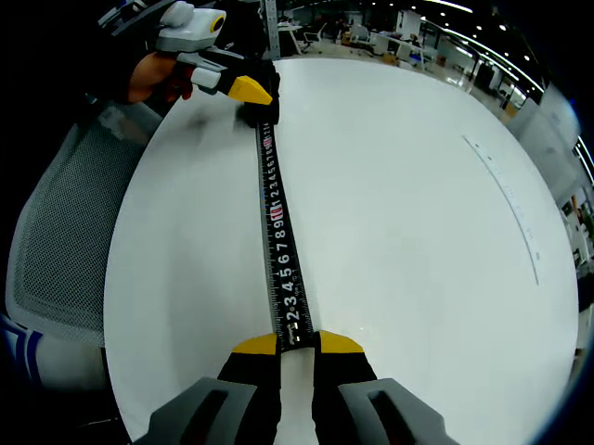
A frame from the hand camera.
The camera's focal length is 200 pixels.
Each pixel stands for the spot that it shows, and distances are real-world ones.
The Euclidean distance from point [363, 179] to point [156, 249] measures 0.208 metres.
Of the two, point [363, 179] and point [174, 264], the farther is point [363, 179].
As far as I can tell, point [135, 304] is 0.130 metres from the camera.
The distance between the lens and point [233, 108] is 0.238 metres.
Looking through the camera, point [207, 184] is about 0.177 metres away.
